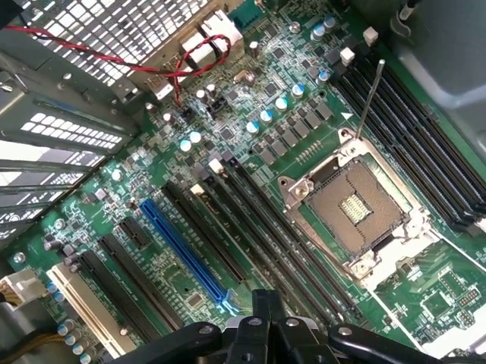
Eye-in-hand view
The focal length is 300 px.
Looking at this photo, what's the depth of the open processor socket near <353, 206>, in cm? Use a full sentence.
The depth of the open processor socket near <353, 206> is 21.7 cm.
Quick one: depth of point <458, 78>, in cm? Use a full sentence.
From the lens, point <458, 78> is about 18.6 cm away.
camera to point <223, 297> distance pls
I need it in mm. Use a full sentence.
Relative to the camera, point <223, 297> sits at a depth of 212 mm.
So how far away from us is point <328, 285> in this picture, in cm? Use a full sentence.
Point <328, 285> lies at roughly 21.8 cm from the camera.
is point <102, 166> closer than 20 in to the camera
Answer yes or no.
yes
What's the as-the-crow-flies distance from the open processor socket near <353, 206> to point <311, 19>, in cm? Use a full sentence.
distance from the open processor socket near <353, 206> to point <311, 19> is roughly 13.9 cm
